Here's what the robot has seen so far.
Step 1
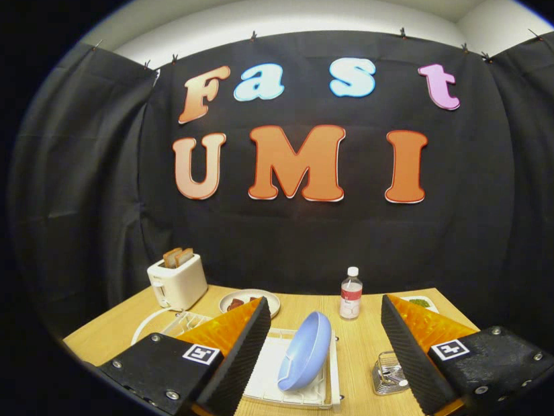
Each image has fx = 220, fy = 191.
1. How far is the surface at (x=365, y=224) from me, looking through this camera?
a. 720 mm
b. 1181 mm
a
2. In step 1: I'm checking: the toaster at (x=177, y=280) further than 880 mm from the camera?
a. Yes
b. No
b
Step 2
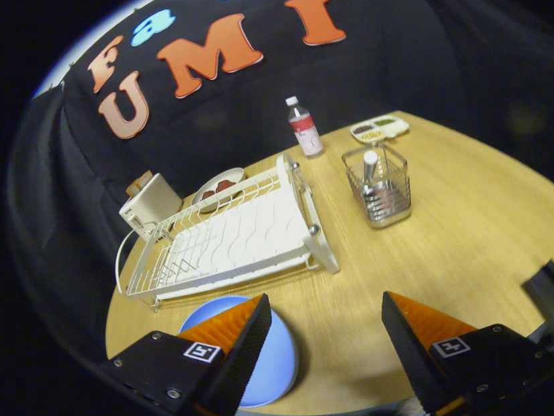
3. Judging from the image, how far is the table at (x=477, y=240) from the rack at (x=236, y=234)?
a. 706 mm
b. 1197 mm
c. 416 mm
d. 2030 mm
c
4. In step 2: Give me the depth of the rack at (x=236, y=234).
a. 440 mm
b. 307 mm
a
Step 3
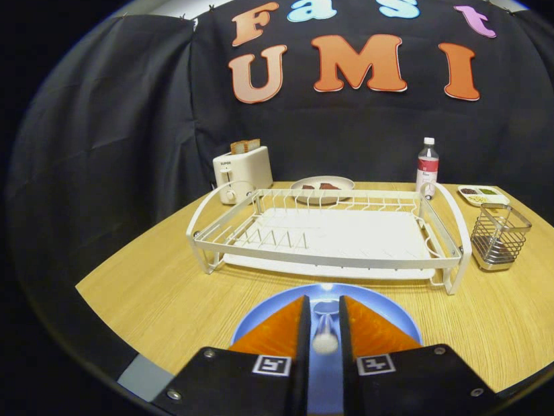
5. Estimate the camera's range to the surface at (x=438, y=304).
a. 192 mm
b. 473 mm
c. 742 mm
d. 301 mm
a
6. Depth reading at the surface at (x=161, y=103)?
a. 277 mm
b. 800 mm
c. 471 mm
b
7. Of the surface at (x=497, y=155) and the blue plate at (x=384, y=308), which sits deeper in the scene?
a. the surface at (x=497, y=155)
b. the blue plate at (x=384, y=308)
a
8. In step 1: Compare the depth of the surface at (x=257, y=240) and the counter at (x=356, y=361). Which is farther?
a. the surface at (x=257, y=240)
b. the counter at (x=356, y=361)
a
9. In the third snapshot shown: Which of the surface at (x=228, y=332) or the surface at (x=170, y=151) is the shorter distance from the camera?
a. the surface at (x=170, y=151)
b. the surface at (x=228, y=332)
b
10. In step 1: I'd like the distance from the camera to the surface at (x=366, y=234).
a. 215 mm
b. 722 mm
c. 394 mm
b
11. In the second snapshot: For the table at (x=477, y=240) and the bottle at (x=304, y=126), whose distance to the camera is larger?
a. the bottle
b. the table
a
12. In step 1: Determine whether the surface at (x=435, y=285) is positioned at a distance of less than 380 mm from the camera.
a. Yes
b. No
b
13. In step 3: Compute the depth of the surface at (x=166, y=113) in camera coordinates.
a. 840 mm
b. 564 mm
a
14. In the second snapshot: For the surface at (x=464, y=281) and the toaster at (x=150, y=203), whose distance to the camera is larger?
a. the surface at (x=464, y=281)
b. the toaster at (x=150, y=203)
b
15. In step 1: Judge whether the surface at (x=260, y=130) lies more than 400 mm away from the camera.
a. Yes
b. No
a
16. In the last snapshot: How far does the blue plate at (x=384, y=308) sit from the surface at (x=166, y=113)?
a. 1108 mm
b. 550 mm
a
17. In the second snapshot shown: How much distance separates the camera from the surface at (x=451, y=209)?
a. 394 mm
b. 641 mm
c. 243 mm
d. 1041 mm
c
